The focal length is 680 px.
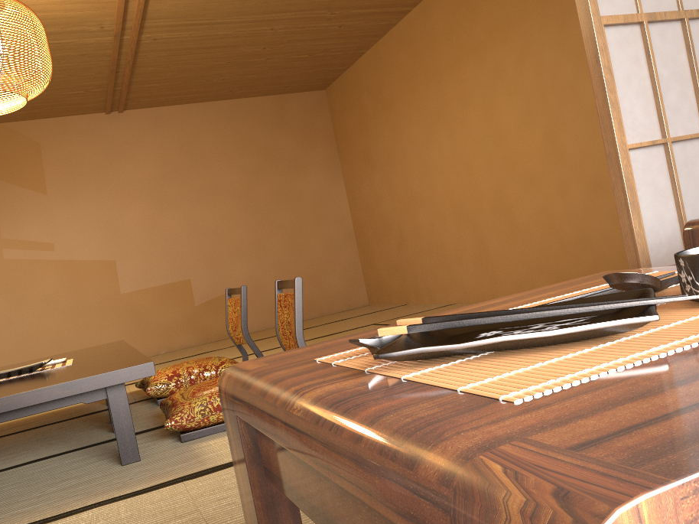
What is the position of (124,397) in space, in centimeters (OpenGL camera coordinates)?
(-83, -50, -249)

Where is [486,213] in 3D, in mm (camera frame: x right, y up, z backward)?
(1055, 372, -5245)

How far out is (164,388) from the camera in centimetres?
364

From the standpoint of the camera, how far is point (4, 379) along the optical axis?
2.96 m

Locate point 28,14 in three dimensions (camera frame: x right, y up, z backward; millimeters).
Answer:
(-1630, 1259, -3443)

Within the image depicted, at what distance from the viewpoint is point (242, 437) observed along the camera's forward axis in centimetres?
62

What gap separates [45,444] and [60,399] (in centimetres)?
95

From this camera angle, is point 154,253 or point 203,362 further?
point 154,253

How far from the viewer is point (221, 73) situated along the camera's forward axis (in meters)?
6.31

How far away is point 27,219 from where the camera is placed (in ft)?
21.3

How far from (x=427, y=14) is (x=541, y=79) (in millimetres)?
1483

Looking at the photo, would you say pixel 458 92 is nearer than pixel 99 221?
Yes

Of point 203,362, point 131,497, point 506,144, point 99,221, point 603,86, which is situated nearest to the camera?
point 603,86

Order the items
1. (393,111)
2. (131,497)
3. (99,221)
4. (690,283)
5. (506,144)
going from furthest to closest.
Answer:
(99,221) > (393,111) > (506,144) > (131,497) > (690,283)

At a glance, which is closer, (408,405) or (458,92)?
(408,405)

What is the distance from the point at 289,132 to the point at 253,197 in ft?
2.79

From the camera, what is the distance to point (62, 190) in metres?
6.62

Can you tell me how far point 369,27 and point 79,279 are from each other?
3.65 metres

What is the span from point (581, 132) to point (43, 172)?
5.01 metres

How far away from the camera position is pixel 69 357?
3.59 metres

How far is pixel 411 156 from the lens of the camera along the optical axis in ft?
20.2

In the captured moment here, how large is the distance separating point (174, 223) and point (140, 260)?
0.51 metres

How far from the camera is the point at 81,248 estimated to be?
6.65m
